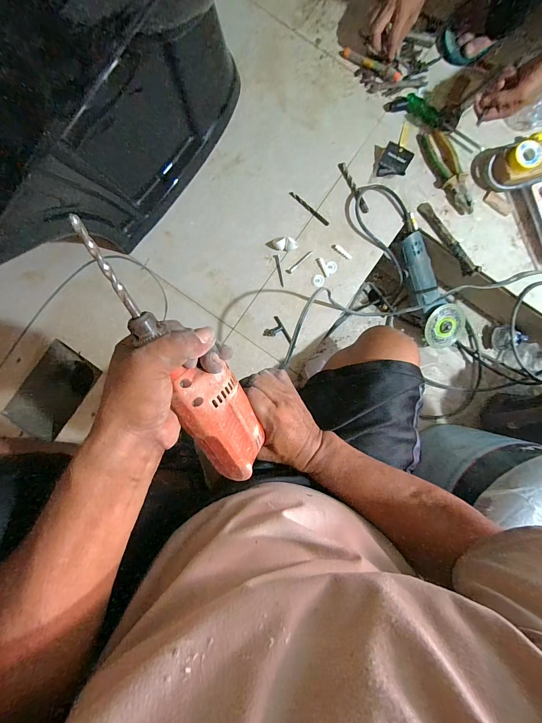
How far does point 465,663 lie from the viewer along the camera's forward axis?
0.170 meters

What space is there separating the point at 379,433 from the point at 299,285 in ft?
1.120

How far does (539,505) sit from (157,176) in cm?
80.0

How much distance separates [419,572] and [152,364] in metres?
0.343

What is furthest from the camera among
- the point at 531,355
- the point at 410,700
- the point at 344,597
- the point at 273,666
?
the point at 531,355

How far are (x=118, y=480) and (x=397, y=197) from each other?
2.336 feet

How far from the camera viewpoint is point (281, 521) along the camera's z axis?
0.982 feet

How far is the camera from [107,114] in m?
0.481

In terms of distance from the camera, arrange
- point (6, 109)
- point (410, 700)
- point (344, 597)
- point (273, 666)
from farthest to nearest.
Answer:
point (6, 109) → point (344, 597) → point (273, 666) → point (410, 700)

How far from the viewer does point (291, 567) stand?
28.1 cm

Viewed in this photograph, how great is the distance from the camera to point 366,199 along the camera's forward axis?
2.152ft

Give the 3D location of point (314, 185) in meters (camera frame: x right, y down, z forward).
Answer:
(0.092, -0.375, 0.657)

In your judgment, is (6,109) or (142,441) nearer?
(142,441)

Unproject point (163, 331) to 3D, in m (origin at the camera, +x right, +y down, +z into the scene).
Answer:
(-0.093, -0.026, 0.265)

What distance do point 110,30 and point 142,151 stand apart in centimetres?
15.3

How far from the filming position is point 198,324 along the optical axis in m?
0.645

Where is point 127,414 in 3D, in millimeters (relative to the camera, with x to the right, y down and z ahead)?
(-111, 41, 237)

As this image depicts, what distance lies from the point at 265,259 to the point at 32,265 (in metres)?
0.481

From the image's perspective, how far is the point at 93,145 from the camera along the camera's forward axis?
487mm

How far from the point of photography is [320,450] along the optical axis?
0.403 meters

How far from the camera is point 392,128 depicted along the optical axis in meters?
0.661

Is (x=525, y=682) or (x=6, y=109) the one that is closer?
(x=525, y=682)

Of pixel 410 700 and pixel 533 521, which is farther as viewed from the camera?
pixel 533 521
